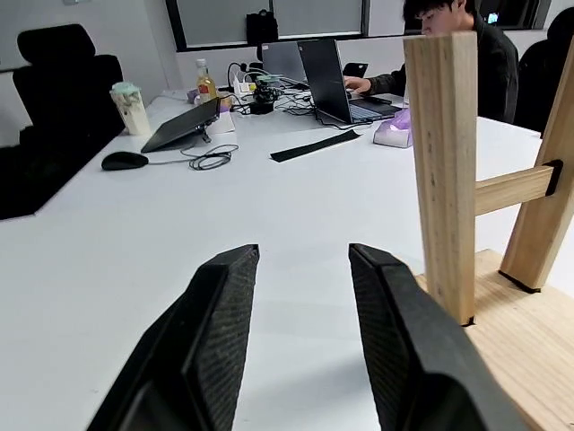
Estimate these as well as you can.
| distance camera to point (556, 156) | 205 millimeters |
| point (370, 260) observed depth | 77 millimeters |
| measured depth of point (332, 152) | 705 millimeters |
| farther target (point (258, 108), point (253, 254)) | point (258, 108) |
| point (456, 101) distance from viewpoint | 145 millimeters |
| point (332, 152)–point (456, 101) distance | 577 millimeters |
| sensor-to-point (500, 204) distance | 194 millimeters |
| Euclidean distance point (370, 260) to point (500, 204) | 173 millimeters |
